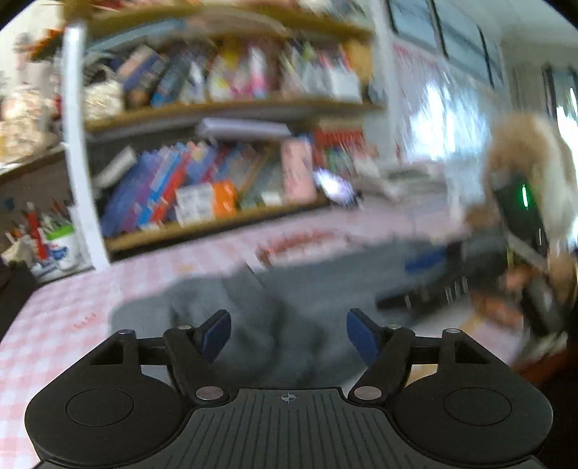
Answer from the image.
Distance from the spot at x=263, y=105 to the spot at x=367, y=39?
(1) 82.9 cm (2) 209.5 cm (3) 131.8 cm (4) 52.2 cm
4
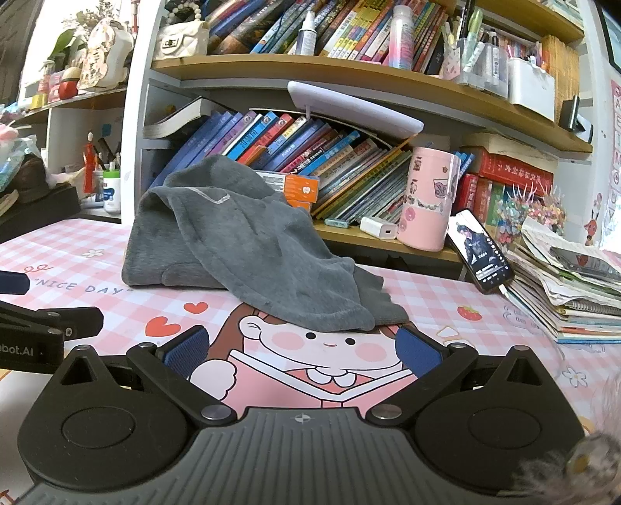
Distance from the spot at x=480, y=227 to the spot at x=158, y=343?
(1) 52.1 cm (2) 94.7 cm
1
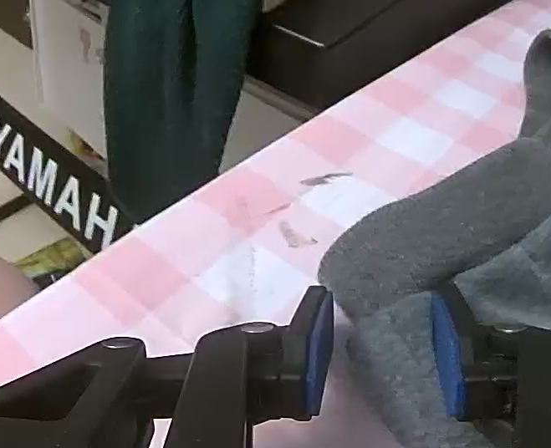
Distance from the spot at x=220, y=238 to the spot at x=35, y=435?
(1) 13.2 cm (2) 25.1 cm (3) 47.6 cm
1
